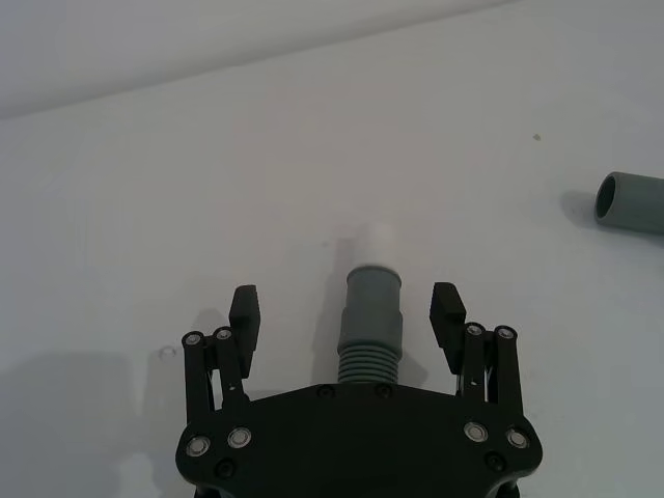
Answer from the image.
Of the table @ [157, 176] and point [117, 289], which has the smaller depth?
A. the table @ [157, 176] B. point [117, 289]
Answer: B
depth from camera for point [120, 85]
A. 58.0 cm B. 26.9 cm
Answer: B
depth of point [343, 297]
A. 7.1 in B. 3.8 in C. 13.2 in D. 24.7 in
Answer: A
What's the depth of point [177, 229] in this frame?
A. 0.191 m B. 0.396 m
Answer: A
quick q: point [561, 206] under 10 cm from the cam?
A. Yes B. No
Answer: B
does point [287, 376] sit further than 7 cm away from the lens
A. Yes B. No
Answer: A
